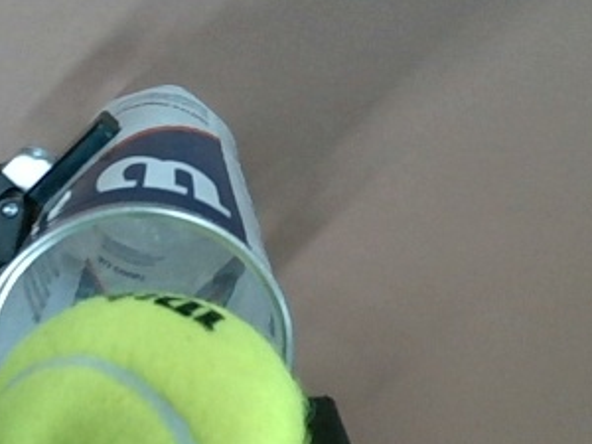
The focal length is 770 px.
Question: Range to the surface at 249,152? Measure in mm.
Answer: 382 mm

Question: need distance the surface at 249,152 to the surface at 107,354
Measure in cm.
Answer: 25.9 cm

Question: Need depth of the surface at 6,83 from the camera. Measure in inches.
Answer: 13.9 in

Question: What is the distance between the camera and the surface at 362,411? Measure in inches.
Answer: 17.4 in

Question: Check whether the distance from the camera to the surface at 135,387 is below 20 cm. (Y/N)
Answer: Y

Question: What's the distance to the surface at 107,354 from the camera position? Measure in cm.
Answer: 13.0 cm

